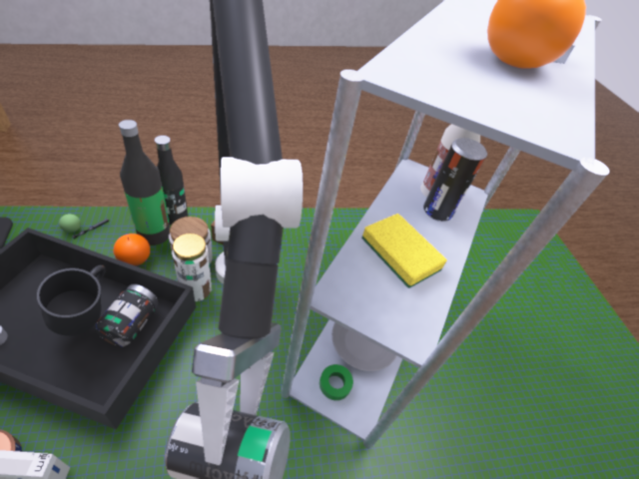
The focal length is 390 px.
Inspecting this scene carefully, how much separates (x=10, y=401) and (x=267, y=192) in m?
0.637

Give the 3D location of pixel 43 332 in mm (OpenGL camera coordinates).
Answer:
(-526, -178, -739)

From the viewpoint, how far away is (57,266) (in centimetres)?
84.0

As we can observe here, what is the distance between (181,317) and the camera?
0.765m

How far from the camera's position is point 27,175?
2.187 meters

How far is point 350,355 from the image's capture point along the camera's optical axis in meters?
0.786

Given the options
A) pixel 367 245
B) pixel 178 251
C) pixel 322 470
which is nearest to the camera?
pixel 367 245

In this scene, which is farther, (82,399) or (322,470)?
(322,470)

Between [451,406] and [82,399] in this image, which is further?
[451,406]

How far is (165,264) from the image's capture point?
2.914ft

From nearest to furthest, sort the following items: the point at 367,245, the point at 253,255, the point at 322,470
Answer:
1. the point at 253,255
2. the point at 367,245
3. the point at 322,470

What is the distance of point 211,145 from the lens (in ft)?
8.604

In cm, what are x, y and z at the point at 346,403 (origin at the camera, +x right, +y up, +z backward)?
(5.2, -30.8, -72.7)

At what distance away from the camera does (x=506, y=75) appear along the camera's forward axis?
1.081 ft

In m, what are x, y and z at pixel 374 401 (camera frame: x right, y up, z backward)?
(0.105, -0.309, -0.737)

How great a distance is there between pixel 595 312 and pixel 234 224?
100.2cm

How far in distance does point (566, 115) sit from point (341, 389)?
0.590m

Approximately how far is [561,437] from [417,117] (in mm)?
673

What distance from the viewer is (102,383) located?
2.273 feet

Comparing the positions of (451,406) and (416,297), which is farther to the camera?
(451,406)

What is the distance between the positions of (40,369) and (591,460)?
1029 millimetres

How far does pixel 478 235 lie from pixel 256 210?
0.904 meters

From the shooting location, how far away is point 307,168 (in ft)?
8.546
